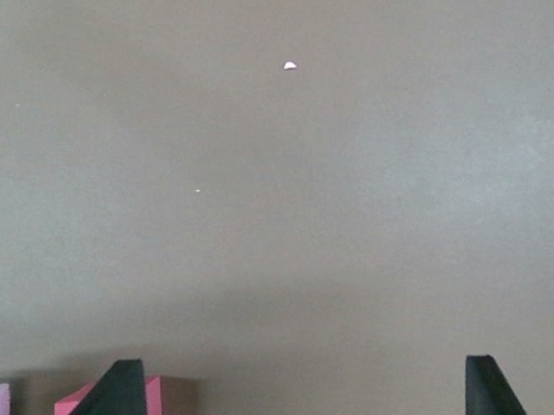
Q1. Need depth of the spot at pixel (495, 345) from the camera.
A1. 0.442 m.

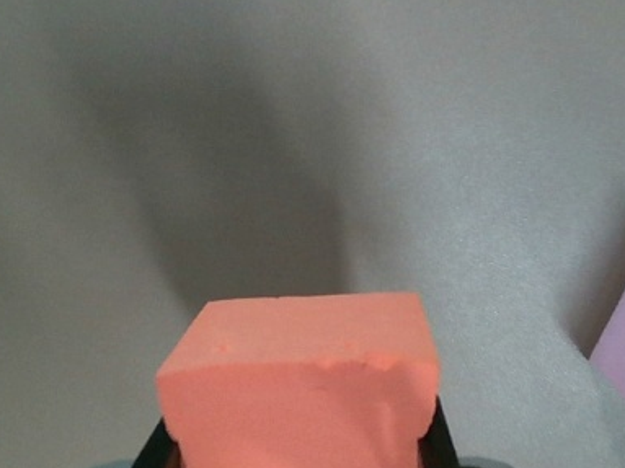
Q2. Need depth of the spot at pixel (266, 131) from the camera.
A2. 0.260 m.

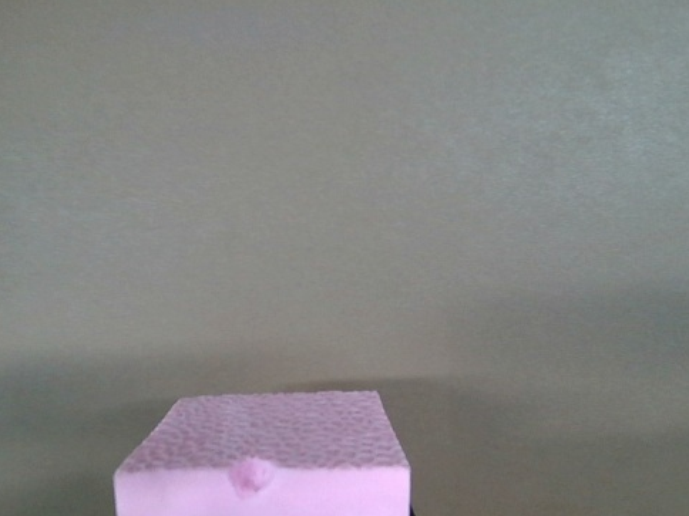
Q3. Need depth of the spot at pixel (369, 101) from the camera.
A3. 0.214 m.

